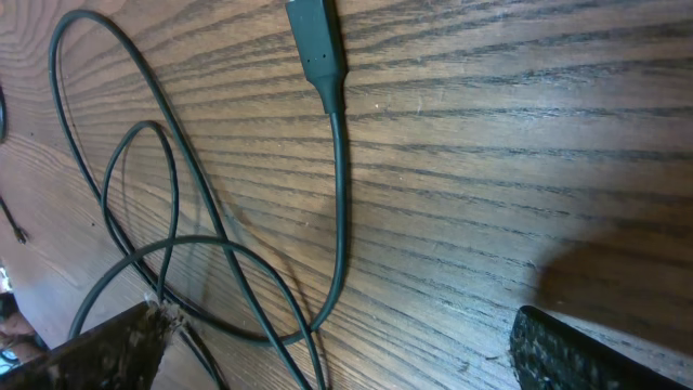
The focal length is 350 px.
I need to move sideways to line up with the plug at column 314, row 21, and the move is 0.9 cm to the left.
The along-axis distance from the fingertips to the plug works out to 4.9 cm.
